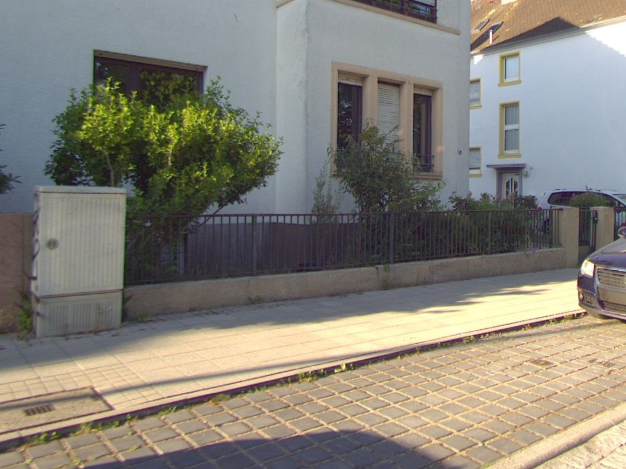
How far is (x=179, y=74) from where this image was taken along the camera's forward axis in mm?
12093

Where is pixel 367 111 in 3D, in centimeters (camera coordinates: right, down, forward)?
(102, -221, 1087)

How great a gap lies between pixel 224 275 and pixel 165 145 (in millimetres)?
2048

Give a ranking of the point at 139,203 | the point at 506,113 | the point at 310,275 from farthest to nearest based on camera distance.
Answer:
the point at 506,113 → the point at 310,275 → the point at 139,203

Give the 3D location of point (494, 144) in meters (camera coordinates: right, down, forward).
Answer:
(7.65, -3.65, 24.20)

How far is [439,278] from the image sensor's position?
9.27m

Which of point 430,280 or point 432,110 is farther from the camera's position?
point 432,110

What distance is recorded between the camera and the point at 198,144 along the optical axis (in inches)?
291

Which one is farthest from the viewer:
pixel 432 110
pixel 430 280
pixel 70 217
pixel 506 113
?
pixel 506 113

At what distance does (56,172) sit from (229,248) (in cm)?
376

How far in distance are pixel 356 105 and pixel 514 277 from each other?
4.14 m

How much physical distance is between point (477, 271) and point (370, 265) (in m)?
2.36

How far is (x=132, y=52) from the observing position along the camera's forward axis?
31.1 feet

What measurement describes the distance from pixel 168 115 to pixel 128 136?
0.95 meters

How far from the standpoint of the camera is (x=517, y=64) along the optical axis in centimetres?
2329

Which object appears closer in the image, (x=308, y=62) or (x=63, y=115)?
(x=63, y=115)

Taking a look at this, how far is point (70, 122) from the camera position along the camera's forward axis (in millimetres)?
7031

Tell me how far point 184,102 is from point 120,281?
2.24 metres

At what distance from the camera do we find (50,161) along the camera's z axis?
7345mm

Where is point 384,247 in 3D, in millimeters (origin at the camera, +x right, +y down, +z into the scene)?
(1095, 182, 8937)

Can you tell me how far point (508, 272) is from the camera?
10.0 meters

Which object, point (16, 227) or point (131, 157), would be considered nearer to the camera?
point (16, 227)

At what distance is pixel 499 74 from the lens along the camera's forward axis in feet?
78.2
